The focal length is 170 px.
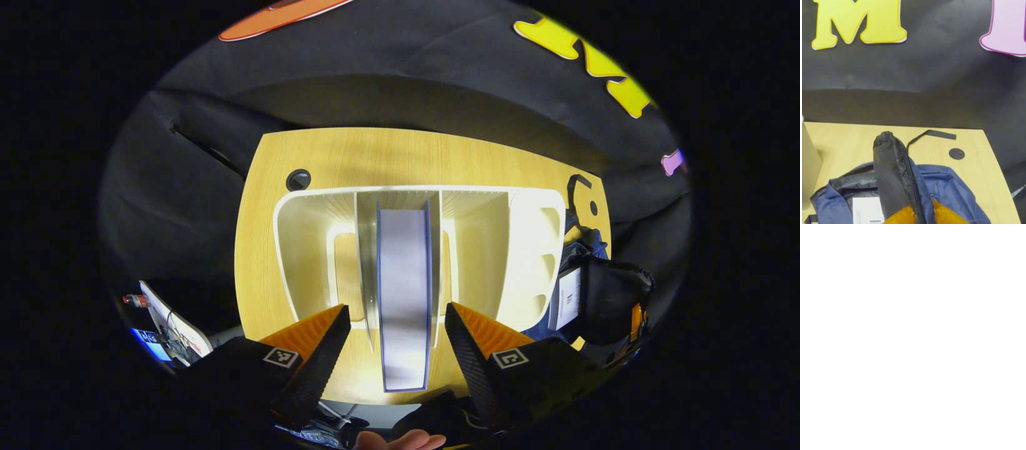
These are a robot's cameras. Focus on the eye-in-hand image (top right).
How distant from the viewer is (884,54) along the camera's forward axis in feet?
1.705

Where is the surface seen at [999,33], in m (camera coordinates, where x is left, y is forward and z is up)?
(-0.249, 0.420, 0.292)

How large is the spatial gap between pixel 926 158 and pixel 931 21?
0.491 m

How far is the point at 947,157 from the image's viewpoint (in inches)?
20.73

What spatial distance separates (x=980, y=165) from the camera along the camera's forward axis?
1.604 ft

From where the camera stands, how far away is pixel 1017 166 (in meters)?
0.665

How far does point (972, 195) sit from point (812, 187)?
45.3 cm

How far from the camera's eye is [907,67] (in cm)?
53.0

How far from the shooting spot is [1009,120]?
0.576m

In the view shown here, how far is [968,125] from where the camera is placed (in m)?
0.642

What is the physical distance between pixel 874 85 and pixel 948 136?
1.127 ft

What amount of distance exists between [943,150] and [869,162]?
25.2cm

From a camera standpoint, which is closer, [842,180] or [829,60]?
[842,180]

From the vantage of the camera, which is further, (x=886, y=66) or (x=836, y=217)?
(x=886, y=66)

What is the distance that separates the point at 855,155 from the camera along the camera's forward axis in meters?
0.535

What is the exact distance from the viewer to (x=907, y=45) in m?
0.496

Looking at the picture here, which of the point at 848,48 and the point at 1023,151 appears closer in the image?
the point at 848,48

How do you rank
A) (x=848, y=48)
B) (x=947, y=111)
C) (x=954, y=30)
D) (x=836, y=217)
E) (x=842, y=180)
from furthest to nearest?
1. (x=947, y=111)
2. (x=848, y=48)
3. (x=954, y=30)
4. (x=842, y=180)
5. (x=836, y=217)

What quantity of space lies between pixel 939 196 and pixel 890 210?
259 mm

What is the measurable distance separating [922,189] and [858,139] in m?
0.526

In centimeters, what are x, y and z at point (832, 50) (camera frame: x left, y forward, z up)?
(28.9, 52.6, 27.0)

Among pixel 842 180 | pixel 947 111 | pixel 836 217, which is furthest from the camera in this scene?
pixel 947 111

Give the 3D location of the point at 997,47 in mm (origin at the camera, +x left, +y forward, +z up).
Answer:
(-248, 447, 240)
